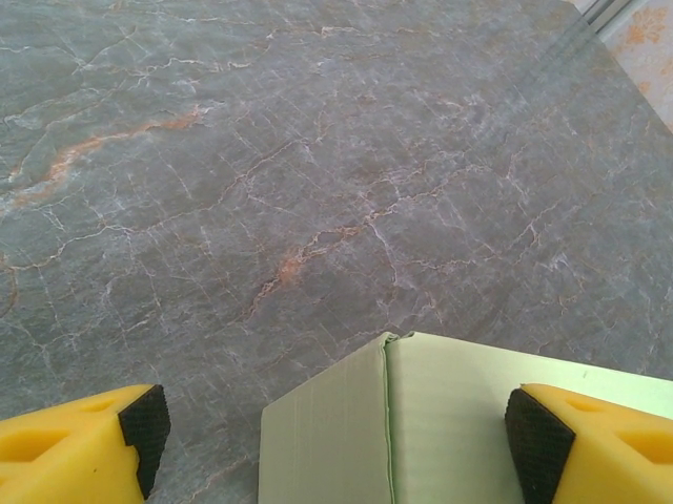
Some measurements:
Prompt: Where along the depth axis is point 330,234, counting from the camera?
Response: Roughly 22.7 centimetres from the viewpoint.

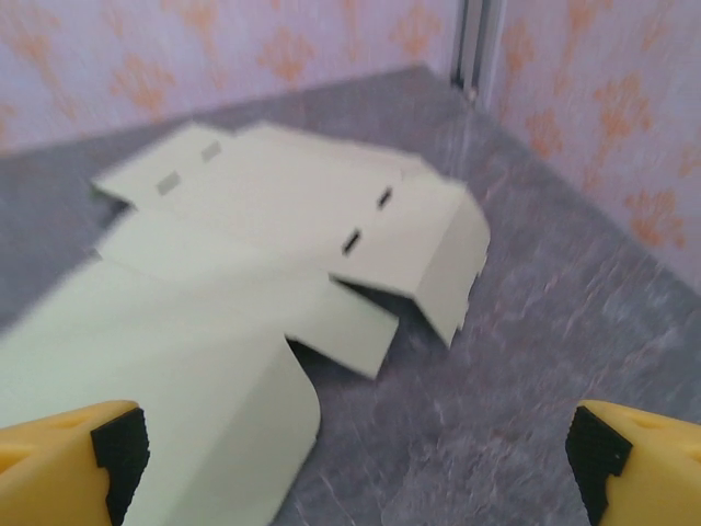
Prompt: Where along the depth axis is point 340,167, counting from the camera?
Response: Roughly 30.1 centimetres from the viewpoint.

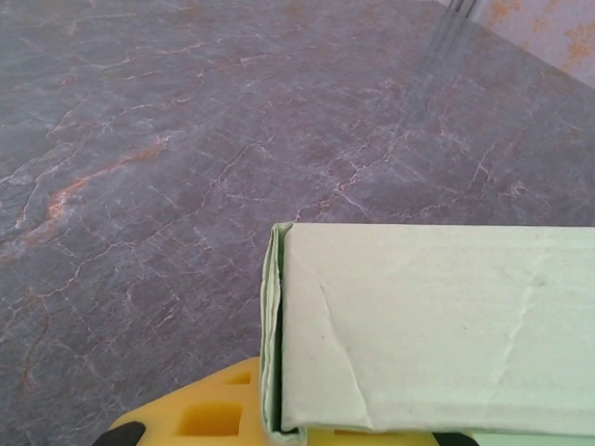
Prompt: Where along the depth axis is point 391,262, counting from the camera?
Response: Roughly 7.2 centimetres from the viewpoint.

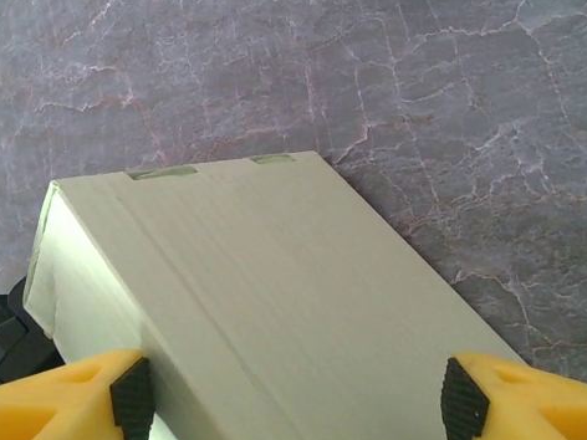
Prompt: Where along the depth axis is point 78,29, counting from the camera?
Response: Roughly 27.2 centimetres from the viewpoint.

